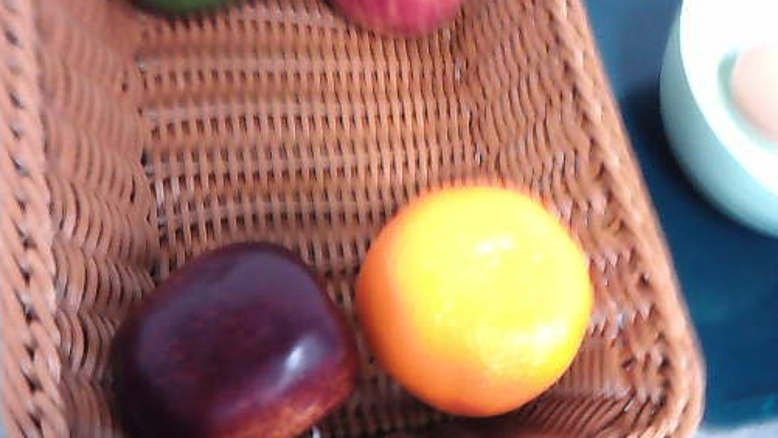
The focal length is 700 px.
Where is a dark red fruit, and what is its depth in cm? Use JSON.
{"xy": [235, 356], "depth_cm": 18.6}
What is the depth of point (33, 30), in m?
0.209
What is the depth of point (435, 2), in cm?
27.6
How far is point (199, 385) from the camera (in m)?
0.184
